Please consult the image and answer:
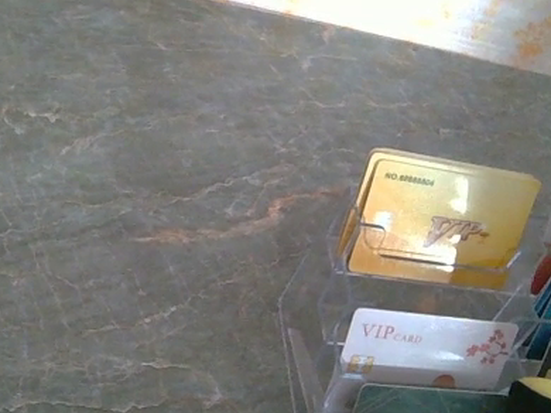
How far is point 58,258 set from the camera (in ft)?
0.960

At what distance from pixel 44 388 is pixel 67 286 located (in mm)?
57

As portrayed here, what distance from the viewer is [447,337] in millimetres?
264

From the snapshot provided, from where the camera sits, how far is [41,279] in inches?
11.08

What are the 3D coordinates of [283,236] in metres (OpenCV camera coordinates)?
(0.004, 0.020, 0.361)

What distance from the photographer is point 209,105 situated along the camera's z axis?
431 millimetres

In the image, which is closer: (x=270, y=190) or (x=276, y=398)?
(x=276, y=398)

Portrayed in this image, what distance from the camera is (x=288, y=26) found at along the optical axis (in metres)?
0.564

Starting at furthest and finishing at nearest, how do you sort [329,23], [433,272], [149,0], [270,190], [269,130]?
[329,23] → [149,0] → [269,130] → [270,190] → [433,272]

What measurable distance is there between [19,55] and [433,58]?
0.424 meters

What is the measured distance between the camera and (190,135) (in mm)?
399

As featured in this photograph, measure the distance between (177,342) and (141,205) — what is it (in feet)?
0.311

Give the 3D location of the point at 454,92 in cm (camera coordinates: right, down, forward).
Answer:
(17.9, -11.5, 57.9)

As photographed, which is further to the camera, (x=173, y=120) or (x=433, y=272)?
(x=173, y=120)

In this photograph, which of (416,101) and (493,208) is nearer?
(493,208)

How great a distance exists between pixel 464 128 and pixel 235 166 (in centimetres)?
25.1

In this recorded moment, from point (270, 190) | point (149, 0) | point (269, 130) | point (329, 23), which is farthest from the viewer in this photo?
point (329, 23)

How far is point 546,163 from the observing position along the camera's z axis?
1.771 feet

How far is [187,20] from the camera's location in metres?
0.507

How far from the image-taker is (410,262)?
269 millimetres

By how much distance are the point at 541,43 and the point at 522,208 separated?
464 millimetres

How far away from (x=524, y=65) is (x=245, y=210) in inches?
18.60

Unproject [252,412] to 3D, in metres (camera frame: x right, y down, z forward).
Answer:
(-0.012, 0.101, 0.274)
